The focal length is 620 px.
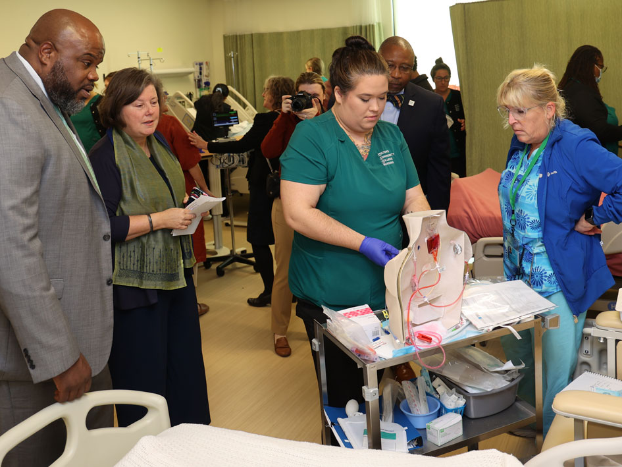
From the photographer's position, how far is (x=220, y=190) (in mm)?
5010

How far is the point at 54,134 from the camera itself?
1449 mm

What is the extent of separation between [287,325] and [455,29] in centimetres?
243

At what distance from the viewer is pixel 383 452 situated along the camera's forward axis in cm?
136

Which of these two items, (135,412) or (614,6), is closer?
(135,412)

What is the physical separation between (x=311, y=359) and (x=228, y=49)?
581cm

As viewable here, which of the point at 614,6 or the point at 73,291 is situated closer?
the point at 73,291

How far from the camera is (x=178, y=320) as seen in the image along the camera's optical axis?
2.26m

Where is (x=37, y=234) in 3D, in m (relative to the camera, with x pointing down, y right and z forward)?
(0.00, -0.62, 1.39)

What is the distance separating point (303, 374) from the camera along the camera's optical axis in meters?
3.16

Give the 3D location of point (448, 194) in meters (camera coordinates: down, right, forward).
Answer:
(-0.17, 0.61, 2.78)

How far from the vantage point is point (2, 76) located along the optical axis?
1.42m

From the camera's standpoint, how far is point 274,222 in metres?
3.45

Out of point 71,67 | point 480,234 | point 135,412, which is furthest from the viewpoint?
point 480,234

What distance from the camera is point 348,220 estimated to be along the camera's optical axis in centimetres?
196

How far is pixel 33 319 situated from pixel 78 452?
313 mm

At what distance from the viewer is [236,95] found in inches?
281

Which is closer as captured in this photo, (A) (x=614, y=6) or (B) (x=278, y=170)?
(B) (x=278, y=170)

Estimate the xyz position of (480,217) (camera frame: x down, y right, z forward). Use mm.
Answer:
(-79, 847, 3161)

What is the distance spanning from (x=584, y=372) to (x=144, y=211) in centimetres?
156

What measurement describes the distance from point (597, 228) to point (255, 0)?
6640 mm

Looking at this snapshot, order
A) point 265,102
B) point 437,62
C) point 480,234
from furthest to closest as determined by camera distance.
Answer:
point 437,62 → point 265,102 → point 480,234

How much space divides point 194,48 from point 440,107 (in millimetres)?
5881
